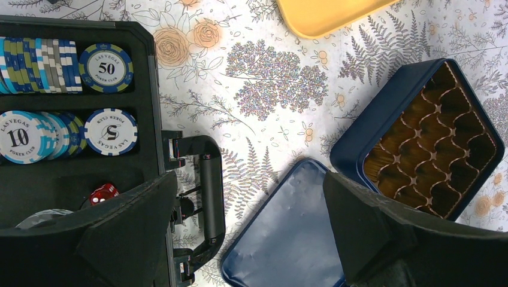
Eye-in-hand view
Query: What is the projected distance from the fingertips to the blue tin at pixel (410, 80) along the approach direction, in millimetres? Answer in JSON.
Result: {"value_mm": 184}
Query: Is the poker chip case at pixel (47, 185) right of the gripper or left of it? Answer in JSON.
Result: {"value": "left"}
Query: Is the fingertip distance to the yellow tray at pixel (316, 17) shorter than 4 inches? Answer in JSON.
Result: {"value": false}
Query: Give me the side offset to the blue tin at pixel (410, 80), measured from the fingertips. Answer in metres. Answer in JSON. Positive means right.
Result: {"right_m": 0.193}
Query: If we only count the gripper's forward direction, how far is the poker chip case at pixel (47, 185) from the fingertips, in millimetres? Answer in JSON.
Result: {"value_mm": 24}
